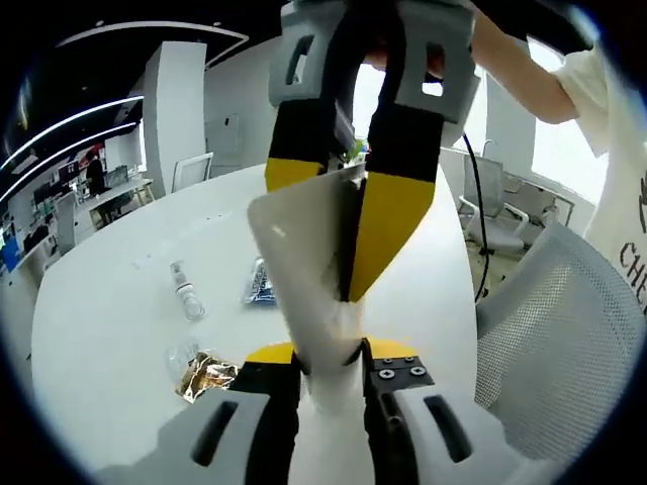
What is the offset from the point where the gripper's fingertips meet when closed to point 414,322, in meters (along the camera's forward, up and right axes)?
(0.104, -0.046, 0.106)

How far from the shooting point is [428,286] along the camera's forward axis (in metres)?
0.283

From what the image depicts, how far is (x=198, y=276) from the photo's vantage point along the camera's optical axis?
0.305 m

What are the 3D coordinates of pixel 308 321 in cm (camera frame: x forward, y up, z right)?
(6.6, -2.6, -0.6)

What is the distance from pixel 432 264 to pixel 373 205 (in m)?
0.318

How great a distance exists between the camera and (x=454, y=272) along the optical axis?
30.7 cm

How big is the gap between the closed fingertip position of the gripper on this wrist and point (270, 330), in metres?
0.128

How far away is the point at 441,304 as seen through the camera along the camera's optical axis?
9.83 inches

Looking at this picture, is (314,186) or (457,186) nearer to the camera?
(314,186)

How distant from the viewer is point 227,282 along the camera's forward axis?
296mm

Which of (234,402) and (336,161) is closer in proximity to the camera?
(234,402)

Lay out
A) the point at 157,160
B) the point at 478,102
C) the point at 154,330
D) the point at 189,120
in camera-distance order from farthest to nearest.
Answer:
the point at 189,120 > the point at 157,160 > the point at 478,102 > the point at 154,330

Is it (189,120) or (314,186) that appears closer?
(314,186)

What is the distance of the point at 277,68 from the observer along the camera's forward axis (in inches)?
2.41

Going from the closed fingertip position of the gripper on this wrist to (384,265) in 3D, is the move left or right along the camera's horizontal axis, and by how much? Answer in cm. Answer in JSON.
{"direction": "right", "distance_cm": 2.1}

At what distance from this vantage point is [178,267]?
27.7 cm

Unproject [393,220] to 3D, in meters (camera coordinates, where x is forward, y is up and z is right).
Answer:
(0.061, 0.006, 0.019)

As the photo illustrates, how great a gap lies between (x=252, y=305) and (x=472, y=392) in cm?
27.9

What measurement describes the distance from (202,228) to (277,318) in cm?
35.4

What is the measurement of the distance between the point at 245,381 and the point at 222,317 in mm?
205

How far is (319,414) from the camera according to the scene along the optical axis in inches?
5.52

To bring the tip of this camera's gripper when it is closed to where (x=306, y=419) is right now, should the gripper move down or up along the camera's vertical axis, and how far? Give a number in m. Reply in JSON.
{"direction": "down", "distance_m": 0.101}

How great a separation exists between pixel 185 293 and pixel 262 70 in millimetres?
3254

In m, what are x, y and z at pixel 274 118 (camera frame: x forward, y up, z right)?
(2.478, 1.663, -0.722)

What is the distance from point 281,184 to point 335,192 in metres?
0.019

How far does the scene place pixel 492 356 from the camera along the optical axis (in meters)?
0.160

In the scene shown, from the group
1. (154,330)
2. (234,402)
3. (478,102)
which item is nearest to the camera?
(234,402)
